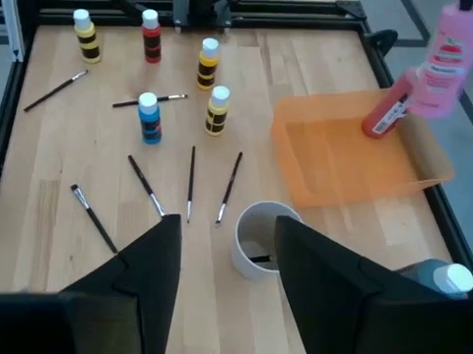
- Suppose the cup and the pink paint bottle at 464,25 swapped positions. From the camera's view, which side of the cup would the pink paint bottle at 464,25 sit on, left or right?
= left
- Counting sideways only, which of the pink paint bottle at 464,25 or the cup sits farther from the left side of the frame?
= the pink paint bottle
